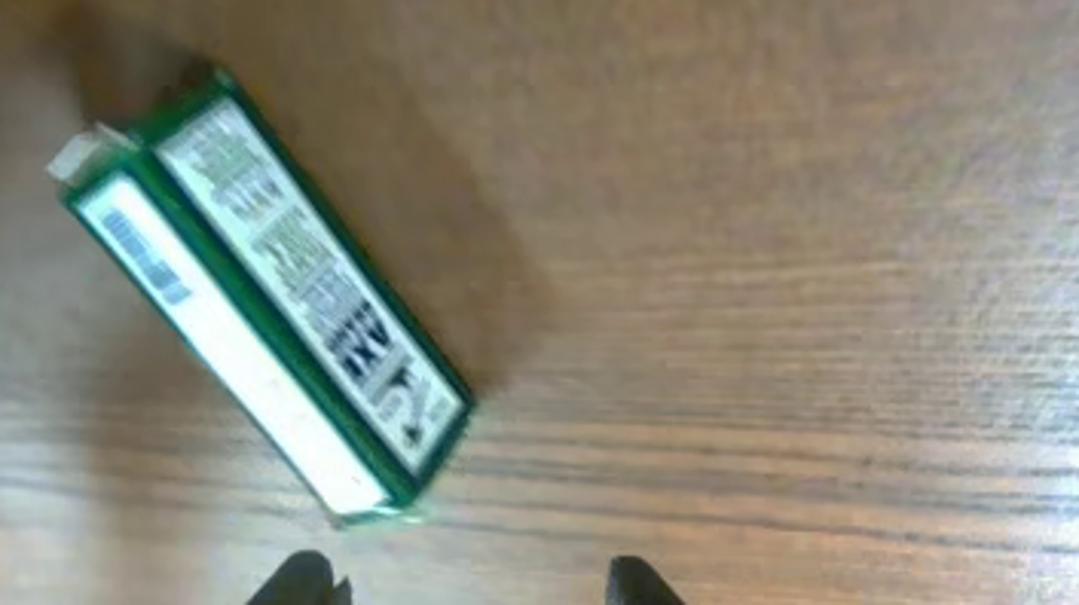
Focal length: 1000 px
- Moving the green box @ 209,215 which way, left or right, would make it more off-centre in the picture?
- Left
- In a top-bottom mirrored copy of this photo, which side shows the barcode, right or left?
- Left
